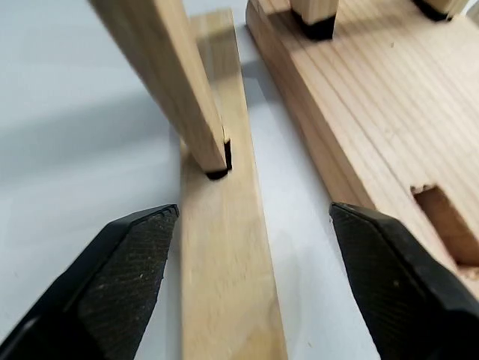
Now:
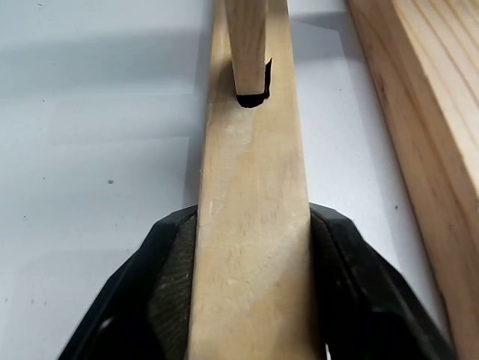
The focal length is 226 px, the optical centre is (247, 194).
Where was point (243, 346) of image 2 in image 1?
out of view
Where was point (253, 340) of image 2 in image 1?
out of view
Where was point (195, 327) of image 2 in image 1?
out of view
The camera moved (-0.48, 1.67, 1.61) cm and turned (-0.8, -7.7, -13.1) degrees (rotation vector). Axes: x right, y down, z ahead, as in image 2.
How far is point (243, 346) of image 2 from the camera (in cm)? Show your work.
Match in image 1: out of view, so can't triangulate
Depth ~ 6.4 cm
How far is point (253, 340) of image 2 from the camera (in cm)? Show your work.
Match in image 1: out of view, so can't triangulate
Depth ~ 6.5 cm
